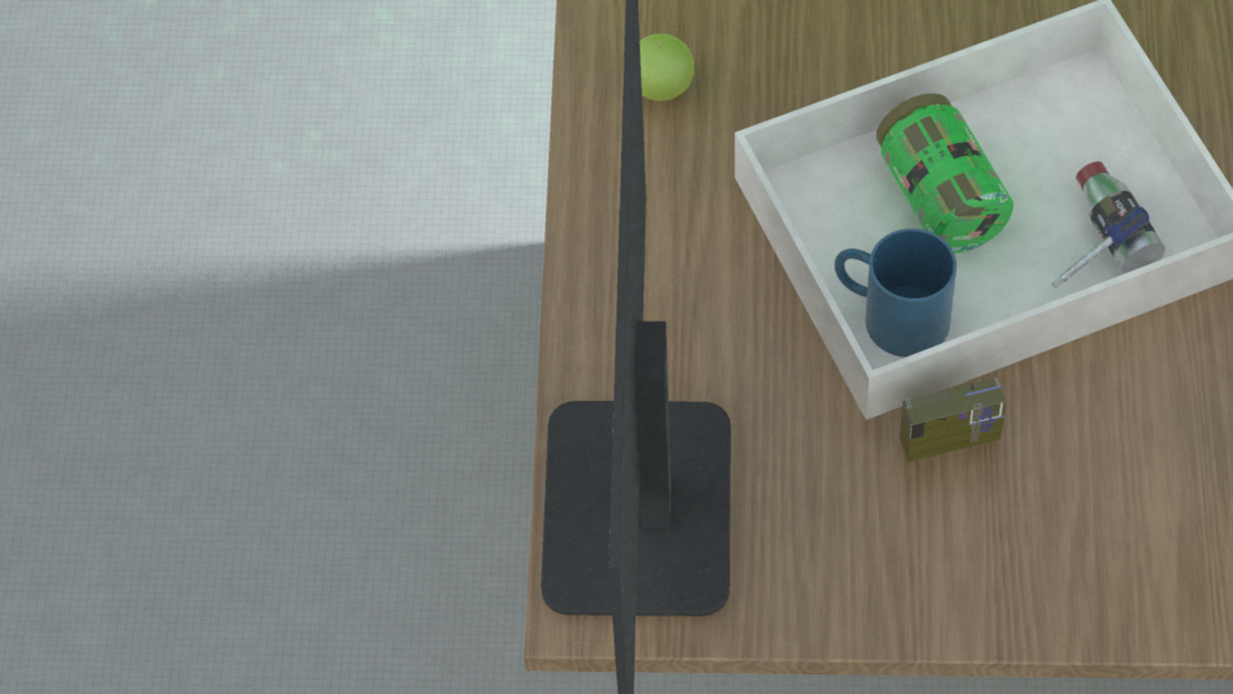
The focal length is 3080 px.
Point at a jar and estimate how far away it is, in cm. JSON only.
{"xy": [944, 172], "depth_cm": 290.2}
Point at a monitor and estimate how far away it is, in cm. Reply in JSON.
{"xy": [648, 465], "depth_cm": 269.7}
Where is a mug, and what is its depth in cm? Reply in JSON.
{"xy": [905, 290], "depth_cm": 292.9}
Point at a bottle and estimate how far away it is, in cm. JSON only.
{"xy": [1111, 206], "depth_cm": 292.3}
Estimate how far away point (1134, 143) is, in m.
3.015
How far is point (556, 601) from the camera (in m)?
2.764
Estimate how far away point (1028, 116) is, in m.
3.036
